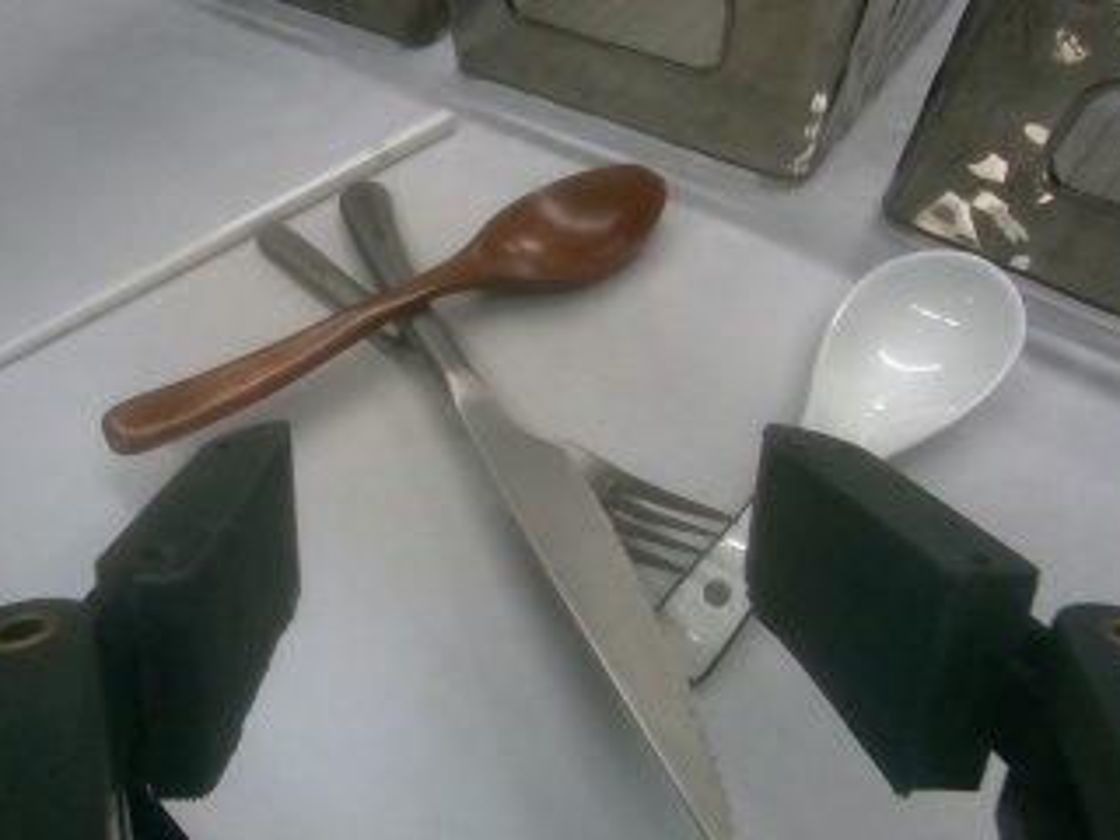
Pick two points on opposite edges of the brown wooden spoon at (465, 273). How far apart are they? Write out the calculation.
Physical span ~ 17.7 cm
Endpoints: (102, 419), (664, 194)
Apparent span = sqrt((664 - 102)**2 + (419 - 194)**2) = 605 px
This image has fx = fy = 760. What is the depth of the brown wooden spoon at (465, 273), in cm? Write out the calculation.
Distance = focal length * physical span / apparent span = 760 * 17.7 / 605 = 22.2 cm
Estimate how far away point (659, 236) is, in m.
0.25
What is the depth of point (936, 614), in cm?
6.9
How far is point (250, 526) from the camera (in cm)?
8.2
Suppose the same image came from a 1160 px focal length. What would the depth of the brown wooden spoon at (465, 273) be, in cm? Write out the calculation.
Distance = focal length * physical span / apparent span = 1160 * 17.7 / 605 = 33.9 cm
